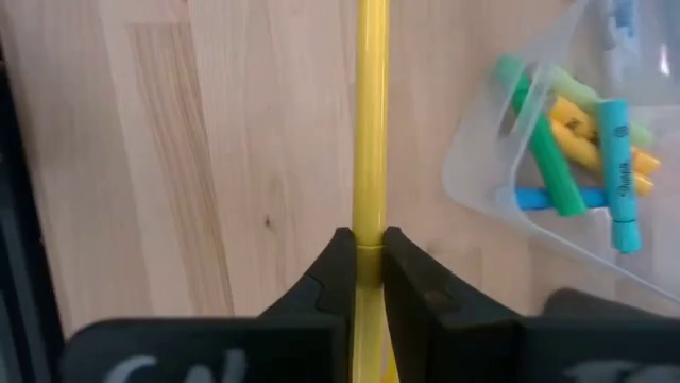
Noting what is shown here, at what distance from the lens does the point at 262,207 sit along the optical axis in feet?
0.806

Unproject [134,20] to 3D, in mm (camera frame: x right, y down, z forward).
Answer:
(-134, -112, 224)

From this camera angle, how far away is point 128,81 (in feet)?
0.735

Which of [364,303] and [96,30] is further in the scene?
[96,30]

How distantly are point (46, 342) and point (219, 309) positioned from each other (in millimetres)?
105

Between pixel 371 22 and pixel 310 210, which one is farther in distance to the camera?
pixel 310 210

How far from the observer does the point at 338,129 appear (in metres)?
0.255

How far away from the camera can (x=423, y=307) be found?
6.6 cm

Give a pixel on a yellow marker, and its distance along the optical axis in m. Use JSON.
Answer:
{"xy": [371, 117], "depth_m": 0.107}

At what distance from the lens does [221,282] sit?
24.2cm

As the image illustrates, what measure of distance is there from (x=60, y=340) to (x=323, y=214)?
18.8 centimetres

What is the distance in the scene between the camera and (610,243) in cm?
31.4

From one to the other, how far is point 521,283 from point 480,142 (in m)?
0.127

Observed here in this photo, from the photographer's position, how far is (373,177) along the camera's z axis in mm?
105

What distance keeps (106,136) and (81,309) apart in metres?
0.113

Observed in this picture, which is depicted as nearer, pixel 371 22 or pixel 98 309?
pixel 371 22

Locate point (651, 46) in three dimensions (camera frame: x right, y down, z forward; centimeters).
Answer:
(29.5, -13.8, 32.4)

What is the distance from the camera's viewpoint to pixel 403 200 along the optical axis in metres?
0.268
